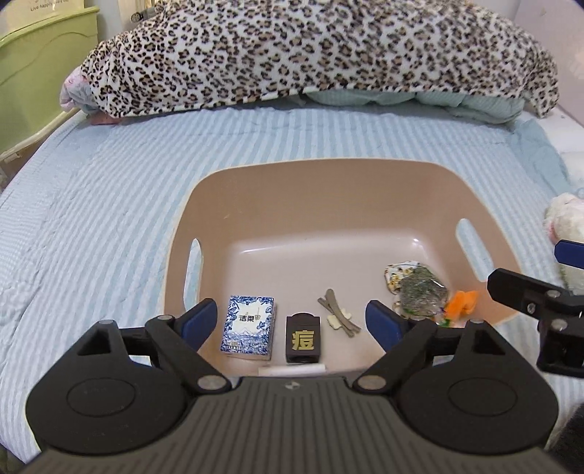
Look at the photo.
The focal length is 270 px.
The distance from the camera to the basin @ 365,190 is 30 cm.
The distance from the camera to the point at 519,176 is 45 cm.
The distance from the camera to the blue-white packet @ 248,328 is 25 cm.
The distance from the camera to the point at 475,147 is 51 cm.
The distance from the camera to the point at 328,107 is 61 cm.
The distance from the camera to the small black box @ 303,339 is 24 cm.
